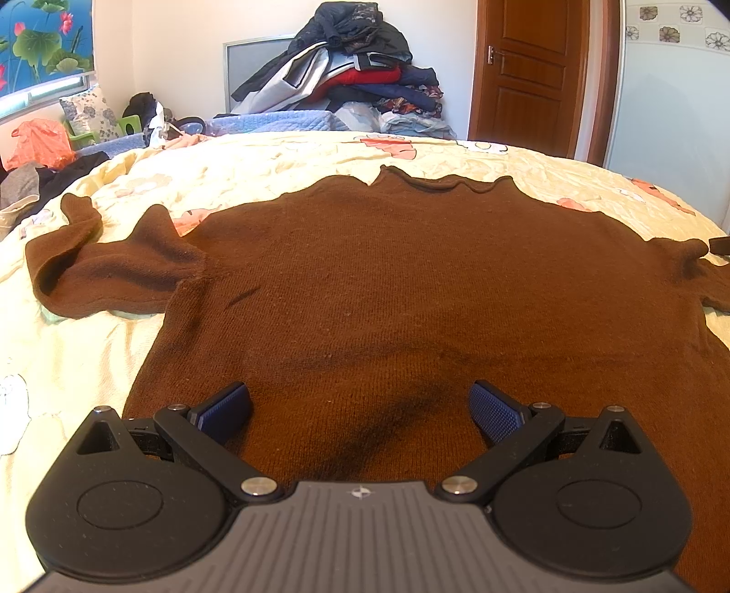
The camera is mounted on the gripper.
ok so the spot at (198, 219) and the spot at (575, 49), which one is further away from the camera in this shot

The spot at (575, 49).

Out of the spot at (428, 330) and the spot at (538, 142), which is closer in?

The spot at (428, 330).

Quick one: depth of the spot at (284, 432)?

About 12.5 centimeters.

